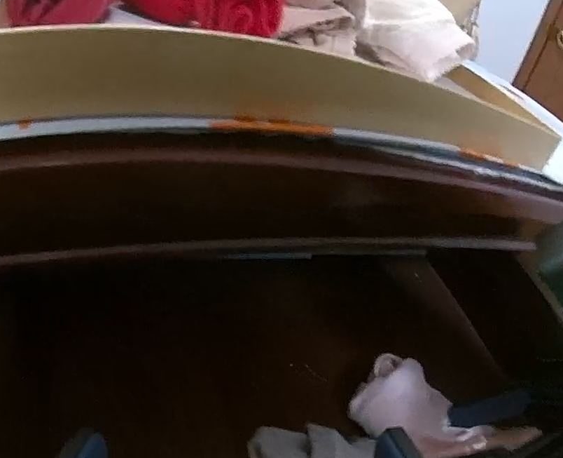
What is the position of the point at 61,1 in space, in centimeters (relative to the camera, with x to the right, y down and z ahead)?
(-9.5, -11.2, 16.0)

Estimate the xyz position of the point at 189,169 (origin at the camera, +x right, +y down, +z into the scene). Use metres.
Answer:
(-0.028, -0.019, 0.129)

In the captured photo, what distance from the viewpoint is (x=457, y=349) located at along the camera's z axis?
1.043ft

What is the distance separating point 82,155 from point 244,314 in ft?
0.609

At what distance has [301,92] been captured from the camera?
0.144 m

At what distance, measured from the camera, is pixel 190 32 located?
11.5cm

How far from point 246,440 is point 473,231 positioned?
171 mm

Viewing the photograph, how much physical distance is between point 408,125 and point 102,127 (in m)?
0.118

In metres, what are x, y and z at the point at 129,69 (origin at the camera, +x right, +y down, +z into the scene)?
(-0.042, -0.049, 0.115)

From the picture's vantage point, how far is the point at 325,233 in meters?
0.186

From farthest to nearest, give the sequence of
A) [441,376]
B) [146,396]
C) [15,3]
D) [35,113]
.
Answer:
[441,376]
[146,396]
[15,3]
[35,113]

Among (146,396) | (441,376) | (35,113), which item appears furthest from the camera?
(441,376)

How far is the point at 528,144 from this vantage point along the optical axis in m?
0.213

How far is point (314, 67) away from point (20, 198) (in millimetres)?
102

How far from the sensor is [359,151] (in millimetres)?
161

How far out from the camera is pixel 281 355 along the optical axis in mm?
260

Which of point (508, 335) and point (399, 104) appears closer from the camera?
point (399, 104)

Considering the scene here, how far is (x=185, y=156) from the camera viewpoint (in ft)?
0.415

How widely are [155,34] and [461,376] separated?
0.995 ft

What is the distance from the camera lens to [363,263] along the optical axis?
1.194 ft

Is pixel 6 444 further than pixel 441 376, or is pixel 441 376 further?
pixel 441 376

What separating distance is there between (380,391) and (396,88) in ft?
0.481

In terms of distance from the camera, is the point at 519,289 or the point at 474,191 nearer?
the point at 474,191
